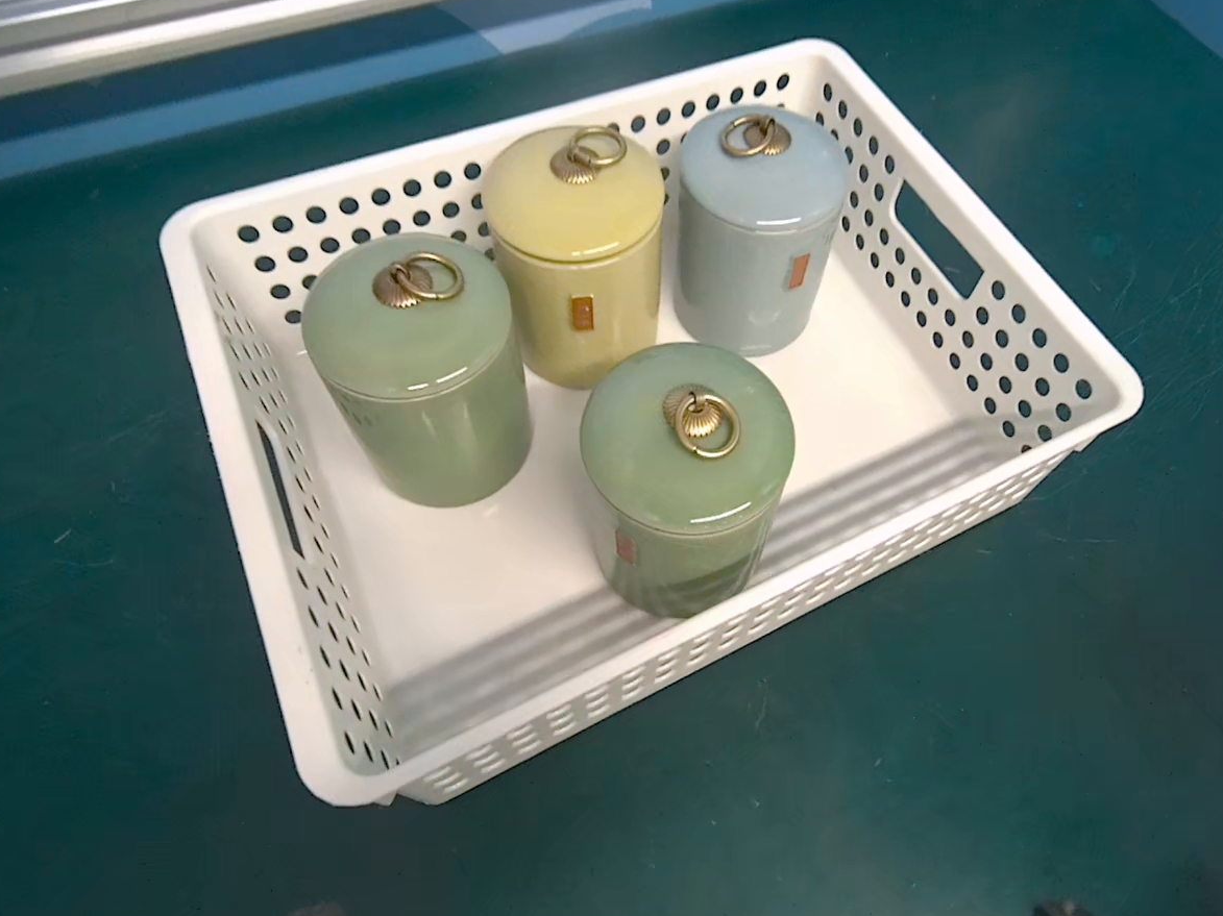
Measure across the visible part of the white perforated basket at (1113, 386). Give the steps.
Physical size ≈ 33.8 cm
Opposite edges: (232, 524), (1069, 299)
Size in the image = √((1069 − 232)² + (524 − 299)²) = 867 px
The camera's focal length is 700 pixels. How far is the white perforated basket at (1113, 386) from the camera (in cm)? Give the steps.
Depth = focal length × physical size ÷ size in the image = 700 × 33.8 ÷ 867 = 27.3 cm
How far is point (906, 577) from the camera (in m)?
0.327
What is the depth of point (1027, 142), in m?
0.470
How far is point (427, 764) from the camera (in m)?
0.208
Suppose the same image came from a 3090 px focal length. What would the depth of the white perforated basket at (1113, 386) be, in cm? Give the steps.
Depth = focal length × physical size ÷ size in the image = 3090 × 33.8 ÷ 867 = 120.5 cm
